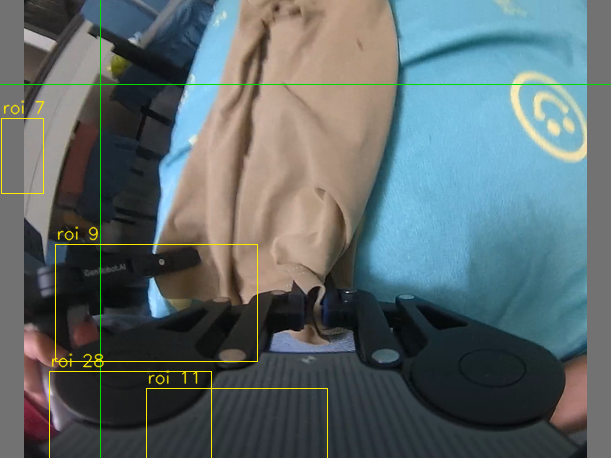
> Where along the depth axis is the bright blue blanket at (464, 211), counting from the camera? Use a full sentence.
The camera sees the bright blue blanket at (464, 211) at a depth of 15 centimeters.
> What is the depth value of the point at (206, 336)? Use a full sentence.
From where the picture was taken, the point at (206, 336) is about 7 centimeters away.
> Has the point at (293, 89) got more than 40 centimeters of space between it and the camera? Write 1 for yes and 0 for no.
0
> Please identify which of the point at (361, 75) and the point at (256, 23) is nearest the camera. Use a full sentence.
The point at (361, 75) and the point at (256, 23) differ in depth, and the closer of them is the point at (361, 75).
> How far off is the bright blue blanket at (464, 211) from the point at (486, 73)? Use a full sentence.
The direct distance between the point at (486, 73) and the bright blue blanket at (464, 211) works out to 11 centimeters.
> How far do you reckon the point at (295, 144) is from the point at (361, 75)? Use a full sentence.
The 3D distance between the point at (295, 144) and the point at (361, 75) comes to 8 centimeters.
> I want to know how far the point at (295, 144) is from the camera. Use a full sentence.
Measured from the camera, the point at (295, 144) is 20 centimeters away.
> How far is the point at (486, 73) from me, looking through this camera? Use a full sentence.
As far as I can tell, the point at (486, 73) is 14 centimeters from the camera.
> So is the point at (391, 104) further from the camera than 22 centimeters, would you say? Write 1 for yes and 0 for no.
0
